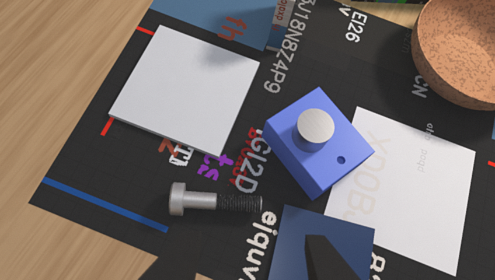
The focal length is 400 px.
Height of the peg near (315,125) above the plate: 0.019 m
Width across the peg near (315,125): 0.026 m
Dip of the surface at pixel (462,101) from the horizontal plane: 79 degrees
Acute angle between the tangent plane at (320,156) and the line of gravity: 90 degrees
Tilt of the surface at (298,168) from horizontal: 90 degrees
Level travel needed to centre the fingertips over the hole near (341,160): 0.112 m
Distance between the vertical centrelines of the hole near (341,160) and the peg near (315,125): 0.028 m
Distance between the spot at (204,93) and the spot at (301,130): 0.093 m
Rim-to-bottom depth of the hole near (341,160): 0.004 m
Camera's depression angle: 67 degrees
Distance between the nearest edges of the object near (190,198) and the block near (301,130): 0.033 m
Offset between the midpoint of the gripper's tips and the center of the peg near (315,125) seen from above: 0.112 m
